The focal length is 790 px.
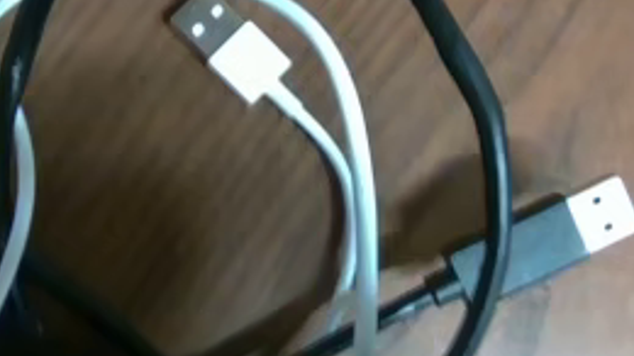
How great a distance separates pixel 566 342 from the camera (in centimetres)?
18.7

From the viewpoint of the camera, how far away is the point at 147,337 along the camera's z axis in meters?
0.167

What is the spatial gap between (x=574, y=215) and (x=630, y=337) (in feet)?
0.109

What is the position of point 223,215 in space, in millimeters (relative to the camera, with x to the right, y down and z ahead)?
(-21, 8, 174)

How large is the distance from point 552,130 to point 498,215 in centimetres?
3.2

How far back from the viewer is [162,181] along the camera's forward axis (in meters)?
0.172

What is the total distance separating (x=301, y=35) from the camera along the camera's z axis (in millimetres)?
184

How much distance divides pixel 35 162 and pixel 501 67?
11.0 centimetres

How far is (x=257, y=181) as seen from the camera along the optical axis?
0.177m

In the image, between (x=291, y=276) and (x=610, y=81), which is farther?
(x=610, y=81)

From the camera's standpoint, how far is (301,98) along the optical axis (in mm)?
182

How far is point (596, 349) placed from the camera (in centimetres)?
18.9

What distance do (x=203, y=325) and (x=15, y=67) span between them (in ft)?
0.222

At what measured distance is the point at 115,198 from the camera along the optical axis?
0.170 meters

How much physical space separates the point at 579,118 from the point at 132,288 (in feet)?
0.372

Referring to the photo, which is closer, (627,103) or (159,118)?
(159,118)

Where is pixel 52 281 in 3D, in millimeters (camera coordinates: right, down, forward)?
(-55, 22, 162)

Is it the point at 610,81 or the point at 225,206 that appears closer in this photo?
the point at 225,206

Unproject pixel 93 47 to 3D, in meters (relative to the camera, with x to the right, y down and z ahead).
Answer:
(-0.049, -0.029, 0.173)

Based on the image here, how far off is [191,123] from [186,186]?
0.014 metres

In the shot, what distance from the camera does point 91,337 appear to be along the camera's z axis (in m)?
0.165
